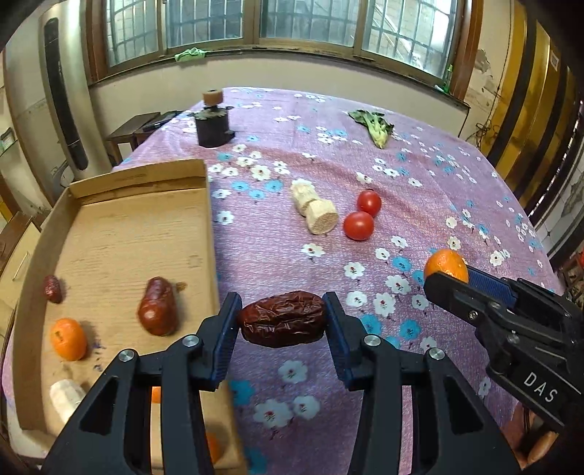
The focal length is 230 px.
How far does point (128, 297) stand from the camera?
15.8 centimetres

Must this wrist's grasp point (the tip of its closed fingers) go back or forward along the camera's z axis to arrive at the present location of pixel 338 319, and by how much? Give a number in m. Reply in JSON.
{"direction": "back", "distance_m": 0.038}

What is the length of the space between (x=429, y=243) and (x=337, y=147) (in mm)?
220

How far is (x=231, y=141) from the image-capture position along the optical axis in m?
0.344

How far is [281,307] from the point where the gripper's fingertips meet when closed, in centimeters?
2.8

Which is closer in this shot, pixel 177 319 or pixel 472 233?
pixel 177 319

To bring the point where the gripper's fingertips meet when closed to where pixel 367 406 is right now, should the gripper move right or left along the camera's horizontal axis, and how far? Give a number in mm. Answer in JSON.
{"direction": "right", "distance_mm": 26}

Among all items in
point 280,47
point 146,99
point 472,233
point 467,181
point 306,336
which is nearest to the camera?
point 306,336

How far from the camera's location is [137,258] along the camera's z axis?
0.184m

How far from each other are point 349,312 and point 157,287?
15.3cm

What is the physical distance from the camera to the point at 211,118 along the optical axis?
299 millimetres

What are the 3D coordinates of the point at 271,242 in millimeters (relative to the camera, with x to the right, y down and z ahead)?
(-9, 3, 217)

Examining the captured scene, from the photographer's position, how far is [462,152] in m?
0.460

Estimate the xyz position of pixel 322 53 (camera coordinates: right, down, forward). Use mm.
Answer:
(235, -1046, 931)

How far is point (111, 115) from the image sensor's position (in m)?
1.219

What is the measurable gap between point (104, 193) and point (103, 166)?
1.777 meters

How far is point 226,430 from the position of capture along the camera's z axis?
10.9 cm

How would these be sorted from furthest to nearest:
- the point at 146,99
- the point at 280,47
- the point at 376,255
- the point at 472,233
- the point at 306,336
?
the point at 146,99, the point at 280,47, the point at 472,233, the point at 376,255, the point at 306,336

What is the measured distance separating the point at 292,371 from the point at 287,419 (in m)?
0.038

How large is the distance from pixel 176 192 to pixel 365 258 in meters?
0.227

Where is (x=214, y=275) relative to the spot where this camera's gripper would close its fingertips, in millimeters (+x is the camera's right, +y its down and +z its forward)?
(-46, -10, 19)

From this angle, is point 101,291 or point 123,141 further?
point 123,141

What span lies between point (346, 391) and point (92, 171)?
2.014m

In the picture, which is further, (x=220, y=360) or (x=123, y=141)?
(x=123, y=141)

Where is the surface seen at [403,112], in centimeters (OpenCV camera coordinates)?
(72.0, -74.9, 102.8)

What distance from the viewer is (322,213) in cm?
21.0

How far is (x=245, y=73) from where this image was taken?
103.2cm
